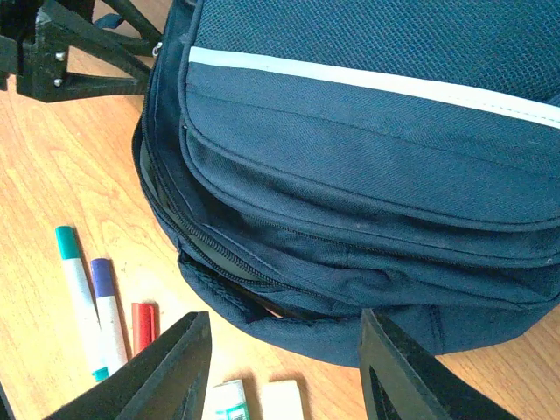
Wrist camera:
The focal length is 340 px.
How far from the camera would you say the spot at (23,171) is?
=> 12.1 inches
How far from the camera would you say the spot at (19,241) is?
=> 11.3 inches
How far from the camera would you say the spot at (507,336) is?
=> 6.9 inches
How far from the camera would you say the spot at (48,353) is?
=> 10.0 inches
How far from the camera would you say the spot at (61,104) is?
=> 12.6 inches
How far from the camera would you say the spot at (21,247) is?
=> 11.2 inches
